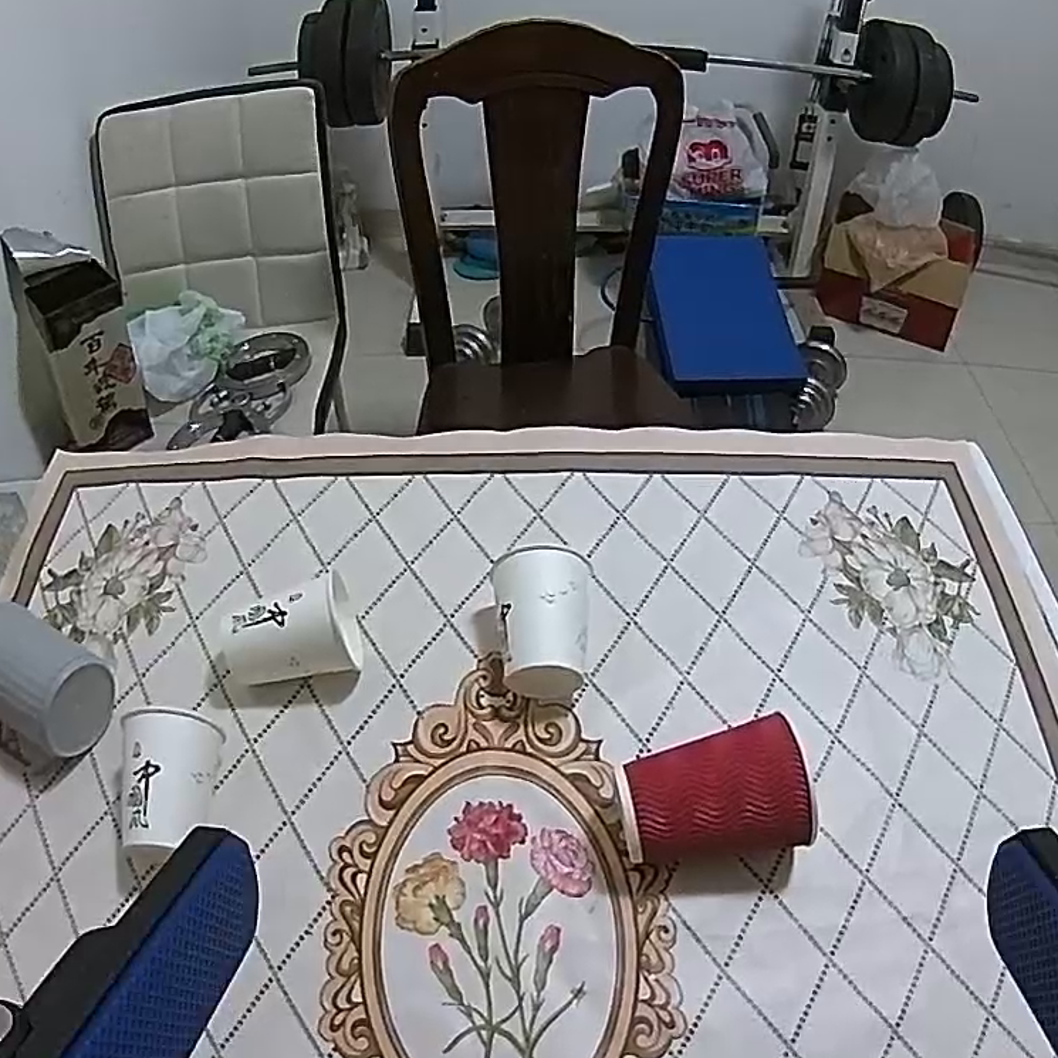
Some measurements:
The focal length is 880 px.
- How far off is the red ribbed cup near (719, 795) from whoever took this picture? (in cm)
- 49.8 centimetres
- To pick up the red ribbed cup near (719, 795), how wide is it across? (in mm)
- 73 millimetres
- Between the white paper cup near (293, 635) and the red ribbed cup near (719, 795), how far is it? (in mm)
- 298 millimetres
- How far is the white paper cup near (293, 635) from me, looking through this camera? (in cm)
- 56.1 centimetres
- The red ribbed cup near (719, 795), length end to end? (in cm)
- 10.7 centimetres
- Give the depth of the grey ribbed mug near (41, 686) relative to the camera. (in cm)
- 49.3 centimetres
